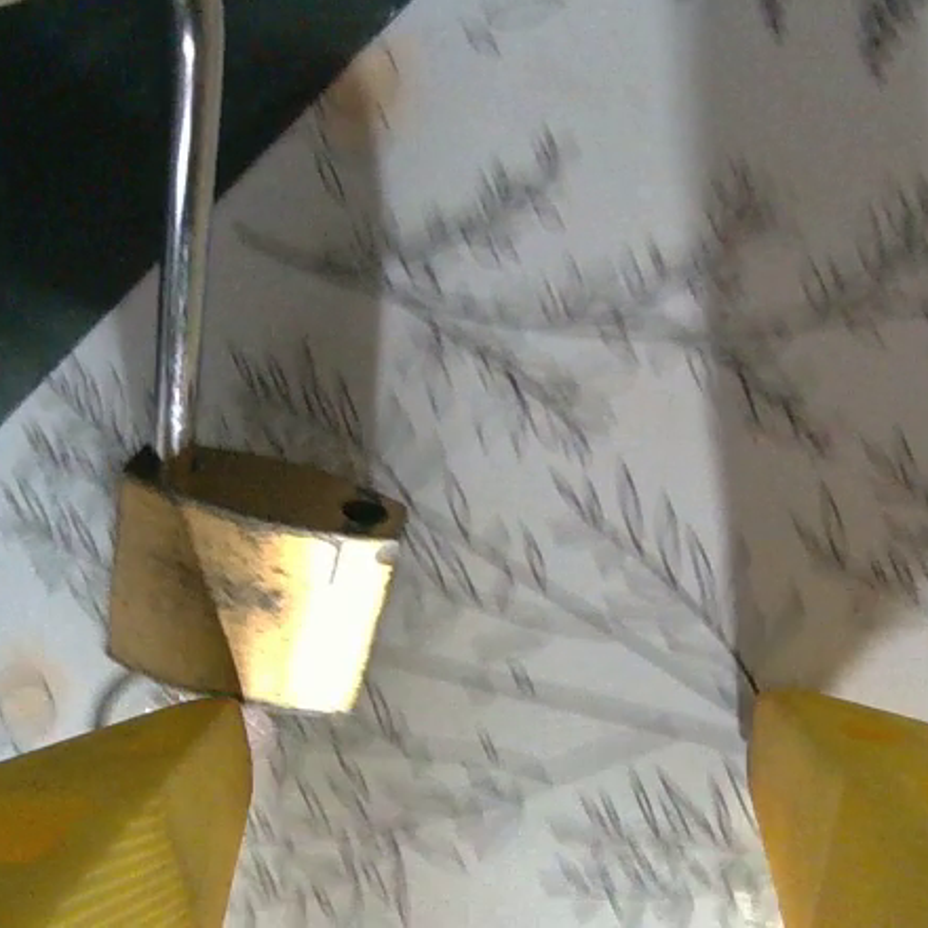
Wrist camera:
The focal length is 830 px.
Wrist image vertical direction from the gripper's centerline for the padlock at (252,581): up
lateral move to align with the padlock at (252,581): 0.027 m to the left
